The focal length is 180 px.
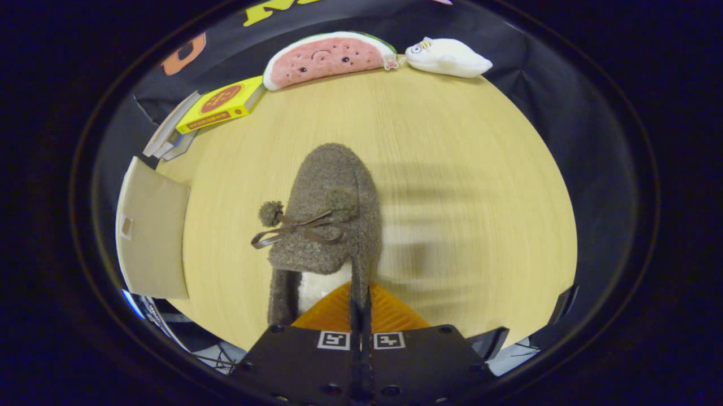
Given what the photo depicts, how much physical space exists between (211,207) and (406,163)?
11.87 inches

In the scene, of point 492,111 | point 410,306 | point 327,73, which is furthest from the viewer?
point 327,73

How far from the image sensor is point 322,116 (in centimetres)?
25.6

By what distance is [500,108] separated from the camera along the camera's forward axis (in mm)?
246

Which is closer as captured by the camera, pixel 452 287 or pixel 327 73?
pixel 452 287

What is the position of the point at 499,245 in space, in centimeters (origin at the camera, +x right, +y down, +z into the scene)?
(14.3, 4.9, 15.4)

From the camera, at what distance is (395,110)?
0.806 feet

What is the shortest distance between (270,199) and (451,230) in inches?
8.23

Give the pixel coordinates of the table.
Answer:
(463, 169)

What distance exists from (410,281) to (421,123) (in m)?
0.24

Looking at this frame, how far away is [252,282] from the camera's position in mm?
162

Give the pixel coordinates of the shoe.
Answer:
(327, 220)

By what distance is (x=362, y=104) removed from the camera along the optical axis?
0.26 meters

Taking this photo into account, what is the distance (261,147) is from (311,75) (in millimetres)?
226

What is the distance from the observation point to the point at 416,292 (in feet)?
0.48

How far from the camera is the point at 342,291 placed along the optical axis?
0.12 m

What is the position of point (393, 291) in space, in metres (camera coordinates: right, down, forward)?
(0.024, 0.091, 0.149)

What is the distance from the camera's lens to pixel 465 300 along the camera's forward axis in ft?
0.45

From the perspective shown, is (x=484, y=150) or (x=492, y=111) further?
(x=492, y=111)
